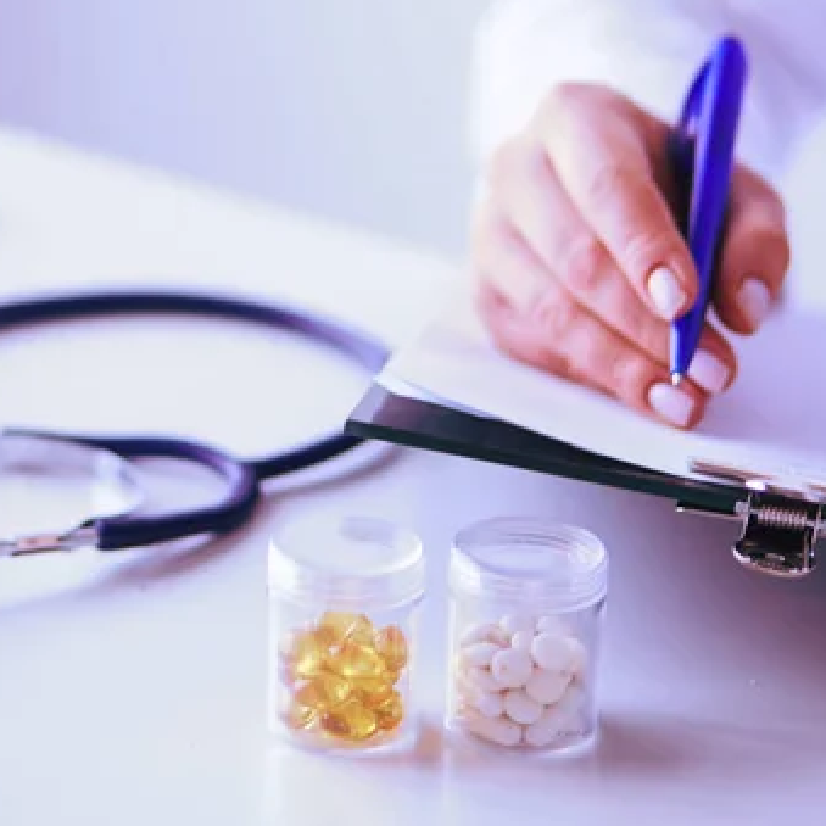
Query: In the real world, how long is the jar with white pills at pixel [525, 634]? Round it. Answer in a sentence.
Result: That's around 0.06 m.
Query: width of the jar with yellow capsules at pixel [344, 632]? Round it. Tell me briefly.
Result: 0.04 m, roughly.
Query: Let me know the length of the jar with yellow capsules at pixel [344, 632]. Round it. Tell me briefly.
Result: Around 0.06 m long.
